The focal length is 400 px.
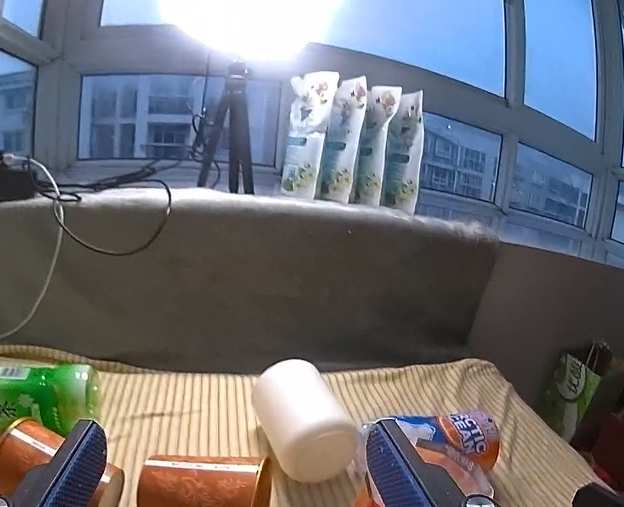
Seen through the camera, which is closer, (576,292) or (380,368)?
(380,368)

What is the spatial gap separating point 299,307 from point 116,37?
100.1 cm

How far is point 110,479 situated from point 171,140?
1.088 meters

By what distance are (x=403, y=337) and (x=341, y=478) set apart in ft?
0.935

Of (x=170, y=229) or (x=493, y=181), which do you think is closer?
(x=170, y=229)

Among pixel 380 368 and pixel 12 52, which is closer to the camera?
pixel 380 368

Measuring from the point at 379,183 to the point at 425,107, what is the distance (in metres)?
0.781

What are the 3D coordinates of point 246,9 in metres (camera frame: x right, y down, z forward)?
(-0.074, -0.354, 0.500)

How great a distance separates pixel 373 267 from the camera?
0.518 metres

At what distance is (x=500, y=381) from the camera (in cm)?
49.3

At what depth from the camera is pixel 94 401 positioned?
29.9cm

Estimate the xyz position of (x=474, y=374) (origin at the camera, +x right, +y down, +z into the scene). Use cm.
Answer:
(22.6, 15.2, 49.9)

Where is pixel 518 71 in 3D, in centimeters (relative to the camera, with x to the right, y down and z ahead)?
(83.6, -73.4, 132.6)

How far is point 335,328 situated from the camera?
52.1 centimetres

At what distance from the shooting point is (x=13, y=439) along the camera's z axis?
0.188 m

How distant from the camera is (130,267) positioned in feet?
1.406

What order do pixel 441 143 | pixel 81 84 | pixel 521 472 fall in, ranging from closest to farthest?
1. pixel 521 472
2. pixel 81 84
3. pixel 441 143

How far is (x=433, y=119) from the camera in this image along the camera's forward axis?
132.3cm

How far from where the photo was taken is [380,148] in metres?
0.657

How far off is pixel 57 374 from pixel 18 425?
0.079 m

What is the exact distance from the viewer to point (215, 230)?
45.3 cm

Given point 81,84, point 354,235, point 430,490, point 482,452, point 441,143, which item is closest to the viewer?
point 430,490

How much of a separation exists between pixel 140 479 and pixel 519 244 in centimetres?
60.0
